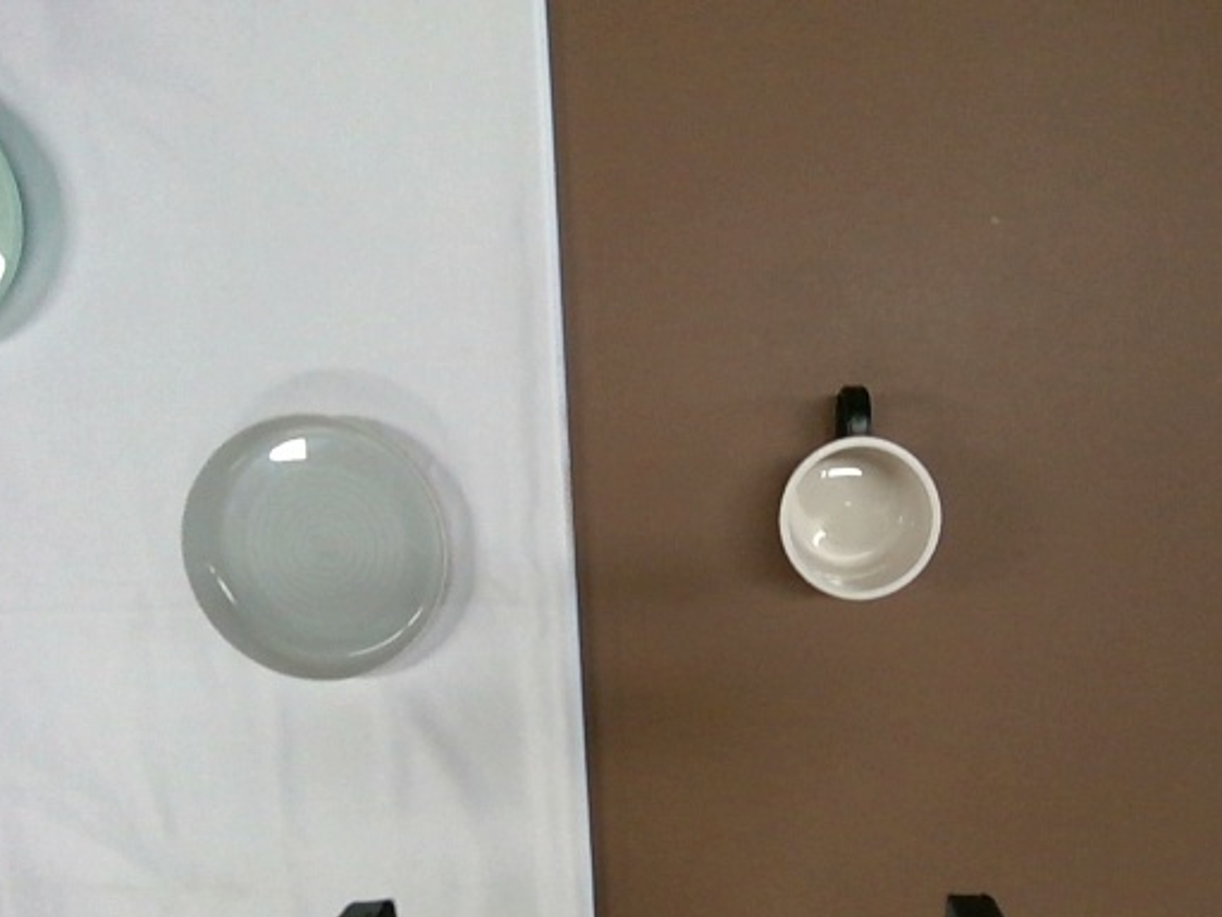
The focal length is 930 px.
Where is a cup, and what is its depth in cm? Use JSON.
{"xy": [862, 500], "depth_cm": 61.8}
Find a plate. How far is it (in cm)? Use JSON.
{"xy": [316, 562], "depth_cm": 63.6}
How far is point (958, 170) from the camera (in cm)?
58.8
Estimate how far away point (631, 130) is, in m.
0.593
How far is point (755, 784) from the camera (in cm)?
65.8
